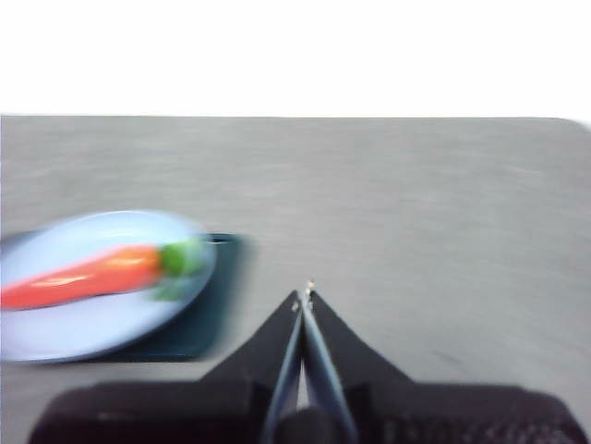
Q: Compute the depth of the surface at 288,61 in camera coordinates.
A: about 71.4 cm
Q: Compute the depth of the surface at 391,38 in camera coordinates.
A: about 69.0 cm
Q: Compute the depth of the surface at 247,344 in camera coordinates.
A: about 9.3 cm
